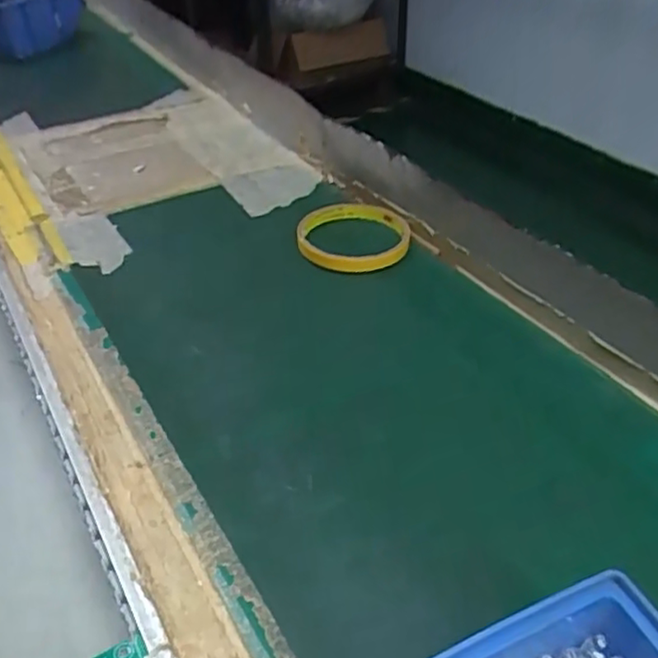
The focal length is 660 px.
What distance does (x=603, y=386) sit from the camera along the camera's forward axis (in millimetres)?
368

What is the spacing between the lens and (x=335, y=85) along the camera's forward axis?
7.580 feet

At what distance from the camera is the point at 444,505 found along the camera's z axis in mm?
320

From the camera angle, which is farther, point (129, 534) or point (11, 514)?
point (11, 514)

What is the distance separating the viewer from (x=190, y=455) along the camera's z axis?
334 mm

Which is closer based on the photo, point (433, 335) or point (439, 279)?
point (433, 335)

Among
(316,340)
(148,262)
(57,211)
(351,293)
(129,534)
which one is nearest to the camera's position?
(129,534)

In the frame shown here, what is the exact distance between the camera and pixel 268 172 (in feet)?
1.941

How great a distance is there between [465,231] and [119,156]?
15.37 inches

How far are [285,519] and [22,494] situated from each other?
10.56 inches

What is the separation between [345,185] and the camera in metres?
0.566

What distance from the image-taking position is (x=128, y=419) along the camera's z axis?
36.0 cm

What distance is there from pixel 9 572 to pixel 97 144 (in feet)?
1.455

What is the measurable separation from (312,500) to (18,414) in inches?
13.12

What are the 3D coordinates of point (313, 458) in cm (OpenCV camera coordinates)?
(-0.8, 6.6, 33.4)

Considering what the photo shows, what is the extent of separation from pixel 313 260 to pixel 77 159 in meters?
0.330

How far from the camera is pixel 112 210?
1.859 feet

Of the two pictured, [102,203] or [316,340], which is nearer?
[316,340]

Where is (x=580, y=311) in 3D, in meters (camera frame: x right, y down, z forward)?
(0.145, -0.010, 0.379)

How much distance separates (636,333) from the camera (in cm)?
35.4

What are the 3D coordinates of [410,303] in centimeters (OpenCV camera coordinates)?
(5.4, -1.7, 43.7)

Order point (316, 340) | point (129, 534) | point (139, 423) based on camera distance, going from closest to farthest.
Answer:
point (129, 534) → point (139, 423) → point (316, 340)

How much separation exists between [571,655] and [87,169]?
1.882 feet
